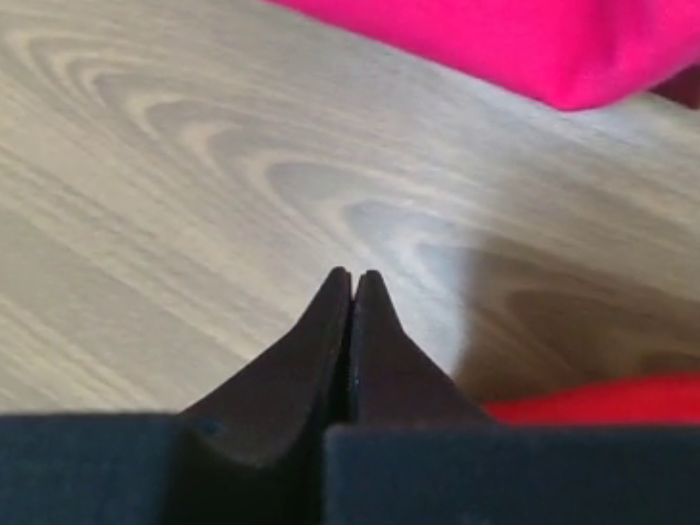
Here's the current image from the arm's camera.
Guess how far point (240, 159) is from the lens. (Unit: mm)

219

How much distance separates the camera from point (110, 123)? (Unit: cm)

23.5

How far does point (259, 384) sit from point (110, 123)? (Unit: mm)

168

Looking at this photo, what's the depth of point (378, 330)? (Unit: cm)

11.1

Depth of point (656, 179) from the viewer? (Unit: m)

0.173

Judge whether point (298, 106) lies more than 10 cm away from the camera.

Yes.

